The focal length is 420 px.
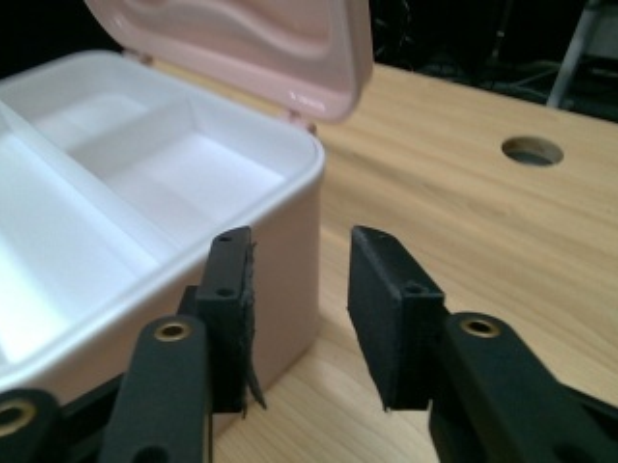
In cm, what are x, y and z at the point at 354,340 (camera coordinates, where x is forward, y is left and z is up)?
(26.0, -2.7, -6.7)

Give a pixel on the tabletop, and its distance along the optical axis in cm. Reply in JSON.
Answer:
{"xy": [485, 251], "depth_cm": 31.0}

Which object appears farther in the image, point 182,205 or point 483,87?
point 483,87

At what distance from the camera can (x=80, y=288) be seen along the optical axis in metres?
0.16

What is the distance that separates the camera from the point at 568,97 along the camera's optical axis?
1752mm

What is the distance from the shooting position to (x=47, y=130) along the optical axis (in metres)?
0.25

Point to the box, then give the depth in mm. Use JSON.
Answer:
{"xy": [284, 280], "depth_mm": 195}

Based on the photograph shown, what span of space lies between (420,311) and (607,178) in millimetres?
372

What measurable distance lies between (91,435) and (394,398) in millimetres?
51

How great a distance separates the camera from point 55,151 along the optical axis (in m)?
0.20

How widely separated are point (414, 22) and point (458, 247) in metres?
1.86

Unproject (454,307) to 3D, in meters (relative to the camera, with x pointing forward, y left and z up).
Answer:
(0.276, -0.091, -0.048)

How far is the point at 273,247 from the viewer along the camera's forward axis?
0.562ft

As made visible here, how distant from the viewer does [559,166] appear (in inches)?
14.94

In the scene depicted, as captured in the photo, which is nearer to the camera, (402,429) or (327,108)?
(327,108)

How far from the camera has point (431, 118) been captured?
1.461ft

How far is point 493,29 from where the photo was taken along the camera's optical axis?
74.93 inches

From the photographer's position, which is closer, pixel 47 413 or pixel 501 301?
pixel 47 413

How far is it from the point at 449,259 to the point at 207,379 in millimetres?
271
